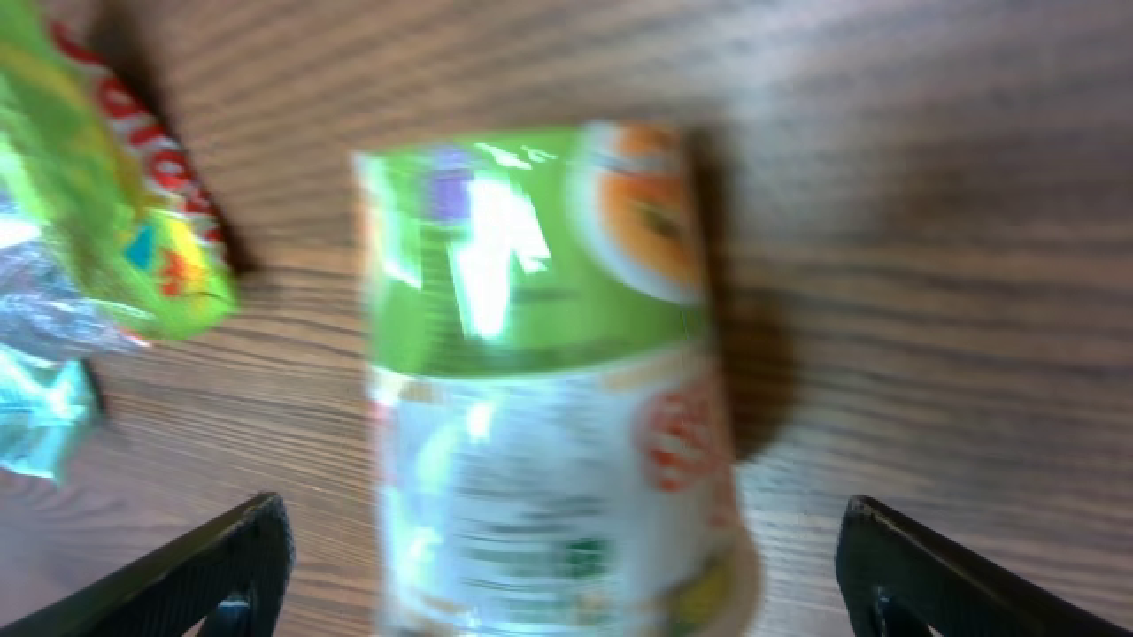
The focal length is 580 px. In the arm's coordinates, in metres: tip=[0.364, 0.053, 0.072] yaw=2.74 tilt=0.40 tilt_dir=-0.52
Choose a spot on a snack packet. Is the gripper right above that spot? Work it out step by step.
Snack packet: pixel (563, 529)
Where the gripper would land: (586, 483)
Gap right in the image ~ -0.003 m
Gap up in the image ~ -0.008 m
Image right, in the arm's axes = (cos(yaw), sin(yaw)) = (cos(2.74), sin(2.74)) = (-0.920, 0.391)
Image up, in the arm's axes = (-sin(yaw), cos(yaw)) = (-0.391, -0.920)
Move = gap right * image right + gap up * image up = -0.003 * (-0.920, 0.391) + (-0.008) * (-0.391, -0.920) = (0.006, 0.006) m
New position = tip + move = (0.364, 0.053) + (0.006, 0.006) = (0.370, 0.059) m
Distance to move = sqrt(0.006**2 + 0.006**2) = 0.008 m
Lined up (within 0.02 m)? 0.008 < 0.02, so yes
